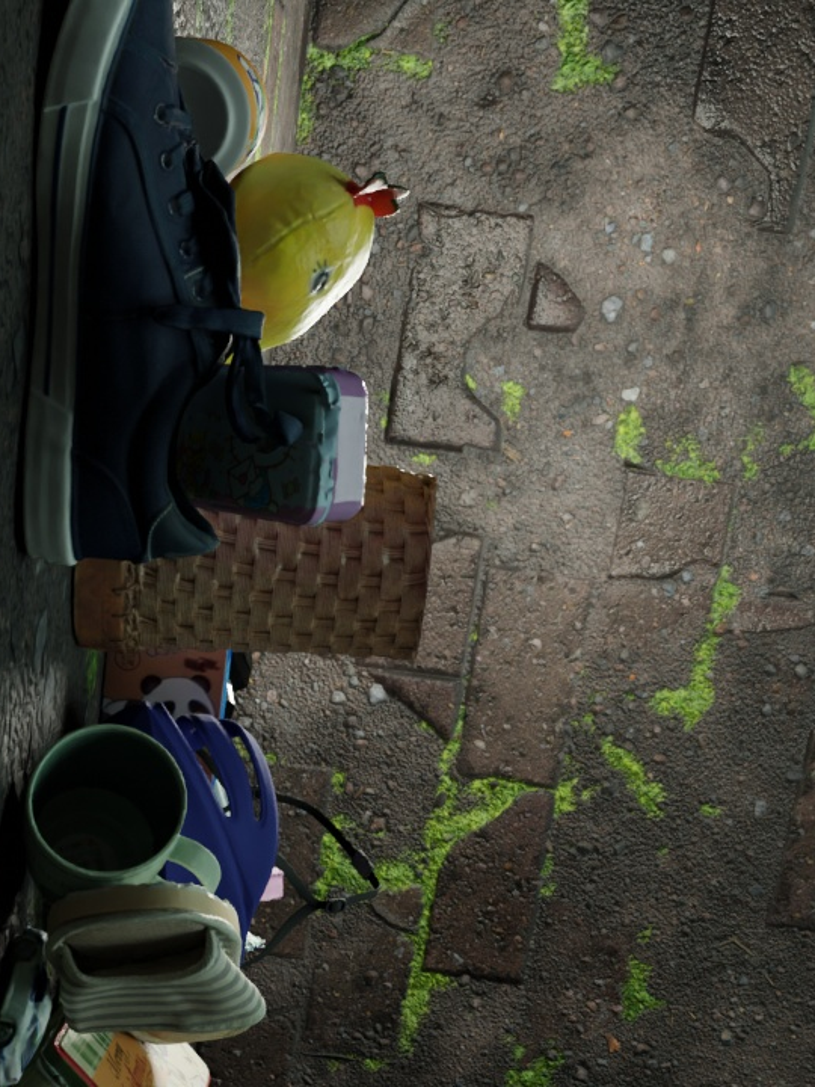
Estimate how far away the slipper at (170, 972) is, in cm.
78.7
